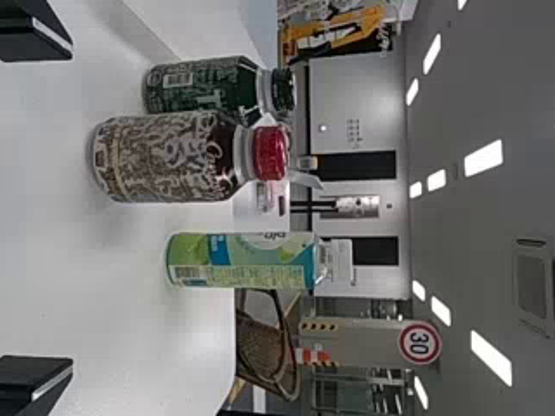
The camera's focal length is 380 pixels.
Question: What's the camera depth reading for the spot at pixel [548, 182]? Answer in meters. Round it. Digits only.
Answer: 2.9

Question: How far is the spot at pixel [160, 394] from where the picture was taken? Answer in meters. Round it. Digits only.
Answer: 0.3

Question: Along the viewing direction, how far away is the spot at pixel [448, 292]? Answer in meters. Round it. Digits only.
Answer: 4.9

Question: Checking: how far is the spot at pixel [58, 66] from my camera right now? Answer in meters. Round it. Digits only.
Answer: 0.2

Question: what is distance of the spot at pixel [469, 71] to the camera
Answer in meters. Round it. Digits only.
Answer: 4.3

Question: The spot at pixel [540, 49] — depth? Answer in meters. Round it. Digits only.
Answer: 3.0

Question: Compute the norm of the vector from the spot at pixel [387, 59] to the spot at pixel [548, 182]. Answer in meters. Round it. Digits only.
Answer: 4.3

